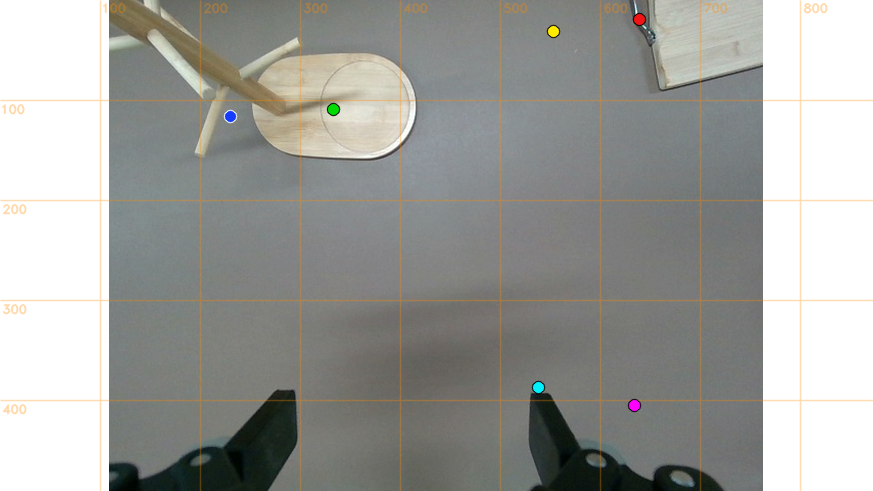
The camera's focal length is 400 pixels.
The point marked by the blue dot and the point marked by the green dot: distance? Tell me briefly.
Around 0.146 m, point to point.

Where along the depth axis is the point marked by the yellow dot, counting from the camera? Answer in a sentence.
The point marked by the yellow dot sits about 0.519 m away.

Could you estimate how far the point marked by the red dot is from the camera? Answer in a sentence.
It's about 0.510 m away.

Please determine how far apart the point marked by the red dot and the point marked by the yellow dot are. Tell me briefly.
Around 0.109 m.

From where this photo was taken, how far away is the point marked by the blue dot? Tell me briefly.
Close to 0.536 m.

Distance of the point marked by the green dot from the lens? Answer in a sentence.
I'd estimate 0.527 m.

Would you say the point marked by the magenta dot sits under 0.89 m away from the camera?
Yes

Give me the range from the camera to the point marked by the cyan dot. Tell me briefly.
Somewhere near 0.578 m.

